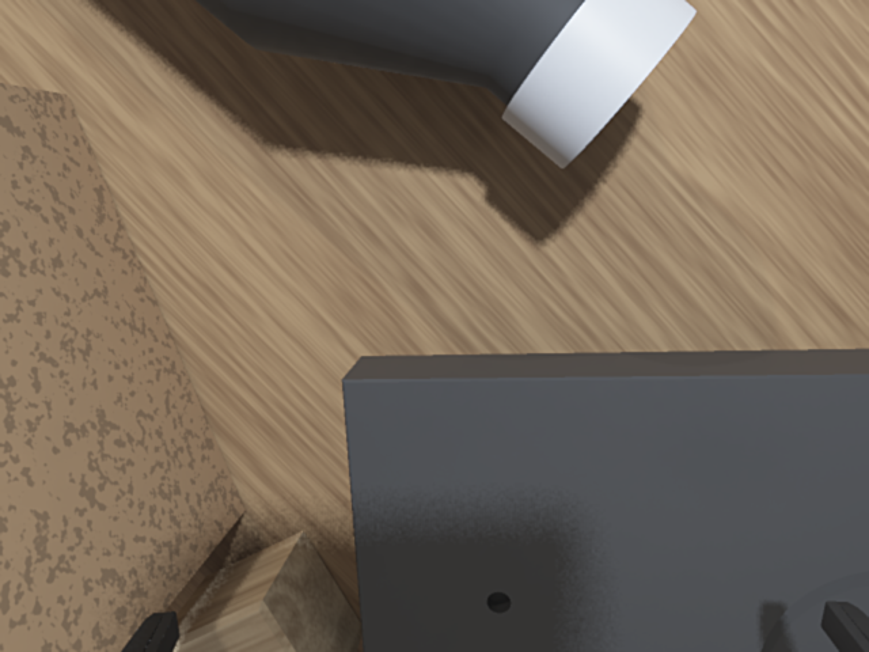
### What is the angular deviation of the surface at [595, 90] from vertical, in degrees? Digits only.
73

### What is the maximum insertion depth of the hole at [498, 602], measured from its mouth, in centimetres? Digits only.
0.4

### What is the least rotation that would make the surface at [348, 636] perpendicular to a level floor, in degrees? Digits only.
0

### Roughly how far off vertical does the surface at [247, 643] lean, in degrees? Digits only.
90

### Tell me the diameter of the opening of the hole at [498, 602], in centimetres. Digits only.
0.5

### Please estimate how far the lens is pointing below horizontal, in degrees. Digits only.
76

